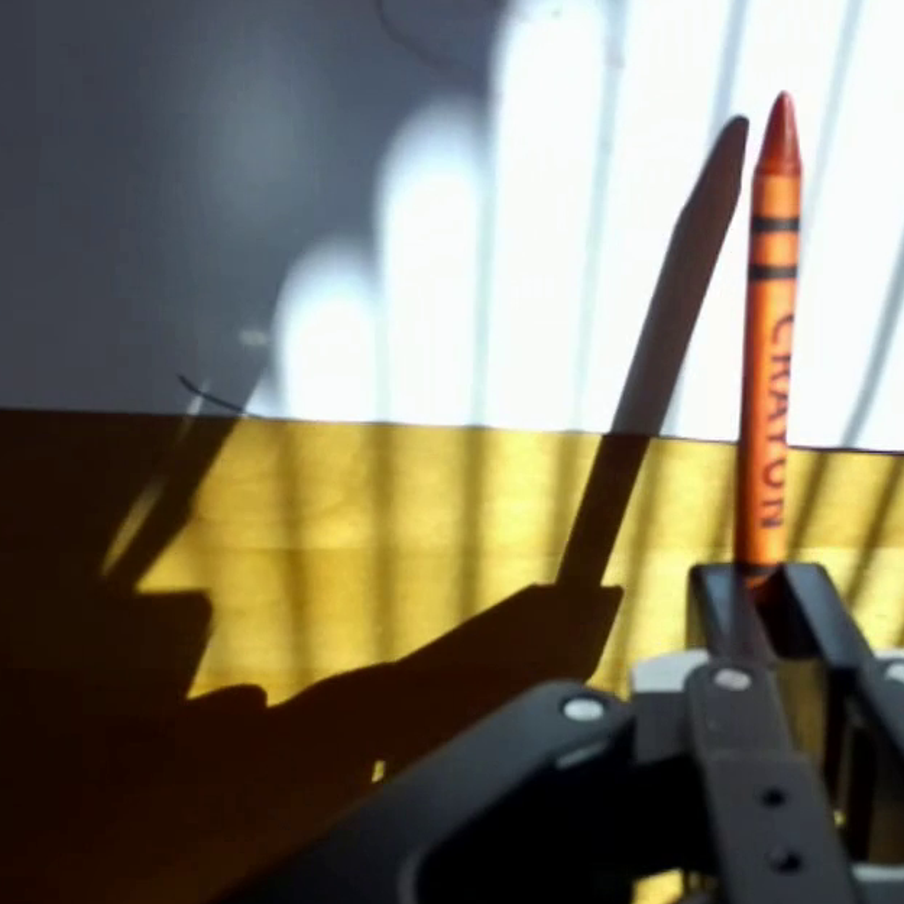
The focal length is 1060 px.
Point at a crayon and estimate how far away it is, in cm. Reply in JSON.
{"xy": [770, 365], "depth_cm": 15.2}
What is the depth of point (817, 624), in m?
0.146
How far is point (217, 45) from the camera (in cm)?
13.5
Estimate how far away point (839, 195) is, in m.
0.159
